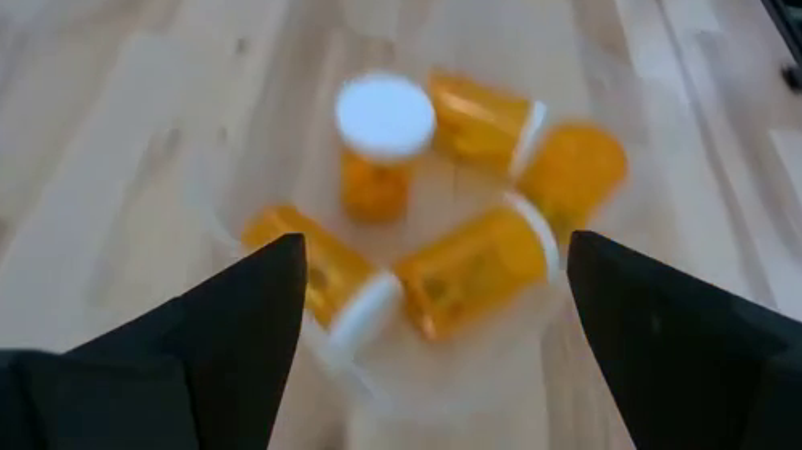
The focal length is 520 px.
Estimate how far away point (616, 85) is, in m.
0.377
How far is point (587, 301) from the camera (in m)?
0.097
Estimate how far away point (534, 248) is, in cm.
23.3
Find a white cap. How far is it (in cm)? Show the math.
Position in the image: (383, 105)
Endpoints: (336, 116), (434, 116)
Span in pixels = 434 - 336 = 98 px
True span ≈ 4.5 cm
Depth = focal length · true span / span in pixels = 520 · 4.5 / 98 = 23.9 cm
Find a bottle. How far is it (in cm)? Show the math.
Position in the image: (465, 275)
Endpoints: (406, 314), (548, 225)
Span in pixels = √((548 - 406)² + (314 - 225)²) = 168 px
True span ≈ 7.6 cm
Depth = focal length · true span / span in pixels = 520 · 7.6 / 168 = 23.5 cm
